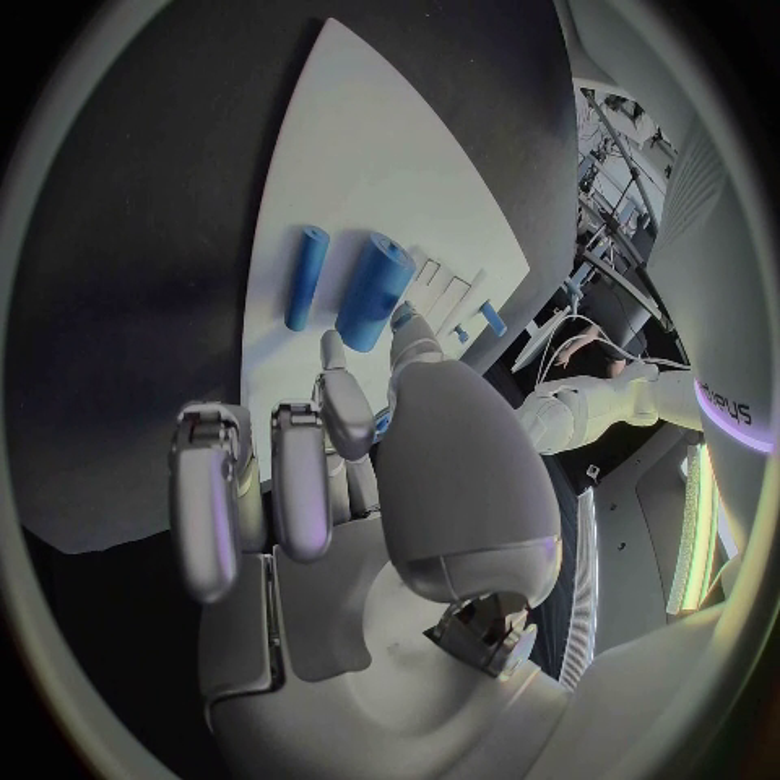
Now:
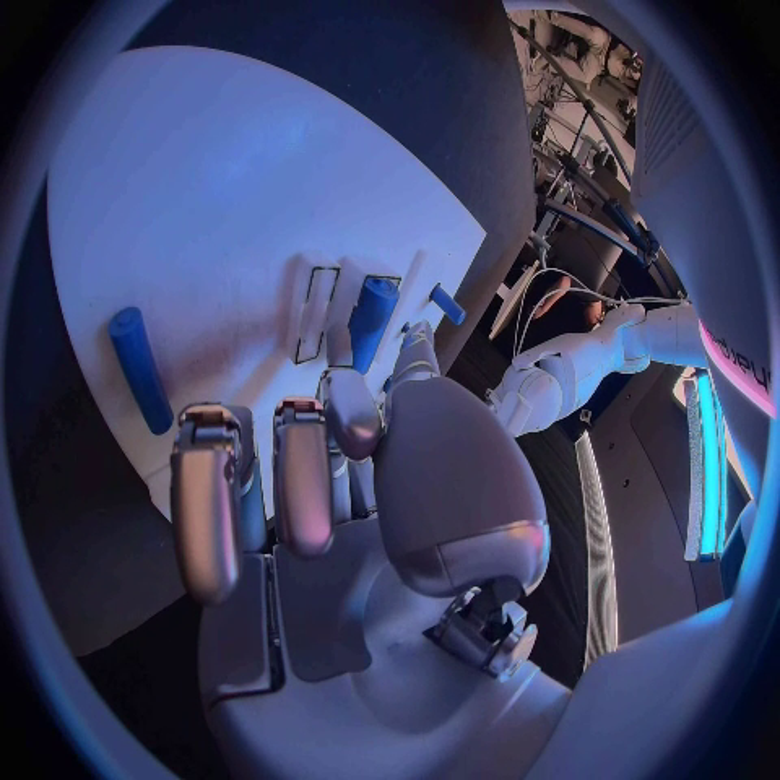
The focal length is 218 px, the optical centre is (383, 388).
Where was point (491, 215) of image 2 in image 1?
[536, 254]
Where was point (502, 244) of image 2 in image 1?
[540, 283]
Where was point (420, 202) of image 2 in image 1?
[490, 233]
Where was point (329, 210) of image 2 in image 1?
[440, 222]
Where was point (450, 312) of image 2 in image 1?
[494, 324]
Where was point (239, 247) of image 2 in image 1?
[388, 223]
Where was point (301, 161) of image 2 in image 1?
[436, 185]
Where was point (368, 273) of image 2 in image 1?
[453, 274]
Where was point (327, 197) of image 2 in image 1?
[442, 213]
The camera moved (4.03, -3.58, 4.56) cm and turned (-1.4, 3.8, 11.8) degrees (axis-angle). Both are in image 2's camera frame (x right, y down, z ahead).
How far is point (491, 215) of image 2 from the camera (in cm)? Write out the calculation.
In image 1: (536, 254)
Lens distortion: too large to triangulate
Depth by eye: about 25.0 cm
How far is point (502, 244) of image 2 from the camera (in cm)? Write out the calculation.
In image 1: (540, 283)
Lens distortion: too large to triangulate
Depth by eye: about 37.1 cm
